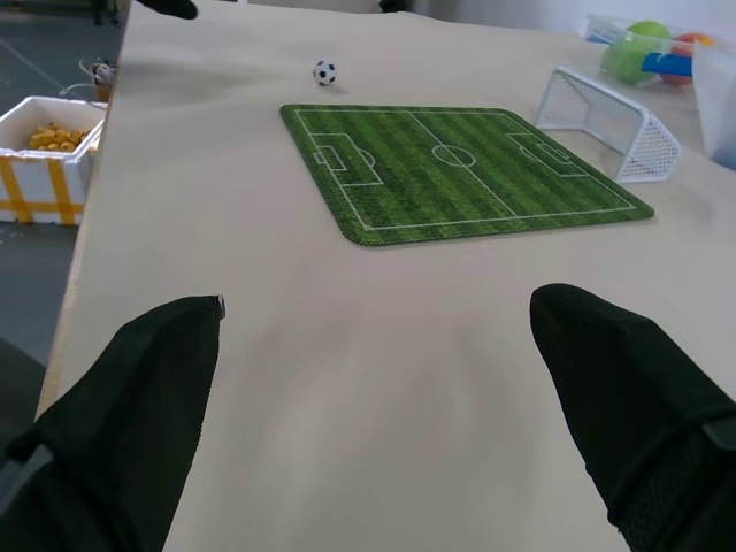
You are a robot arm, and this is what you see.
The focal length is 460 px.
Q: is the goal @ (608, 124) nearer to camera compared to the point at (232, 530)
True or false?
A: False.
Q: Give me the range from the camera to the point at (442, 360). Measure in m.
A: 0.184m.
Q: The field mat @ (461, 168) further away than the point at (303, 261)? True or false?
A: True.
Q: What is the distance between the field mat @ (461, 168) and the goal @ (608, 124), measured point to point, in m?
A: 0.176m.
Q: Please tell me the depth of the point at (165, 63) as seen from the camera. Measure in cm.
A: 42.2cm.
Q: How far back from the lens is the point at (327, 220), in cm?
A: 25.8cm.
